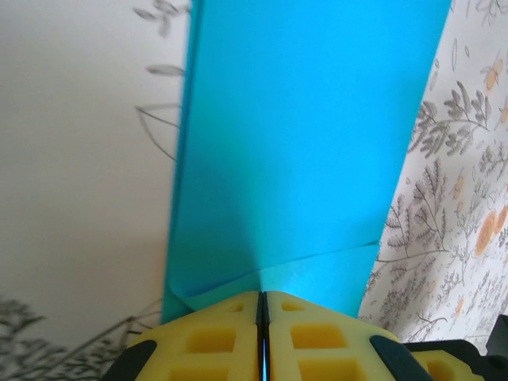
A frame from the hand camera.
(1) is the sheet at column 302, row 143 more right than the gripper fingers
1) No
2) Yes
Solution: 2
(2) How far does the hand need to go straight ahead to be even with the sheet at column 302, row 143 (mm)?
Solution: 16 mm
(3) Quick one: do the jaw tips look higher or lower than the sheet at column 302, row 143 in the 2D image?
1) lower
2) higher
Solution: 1
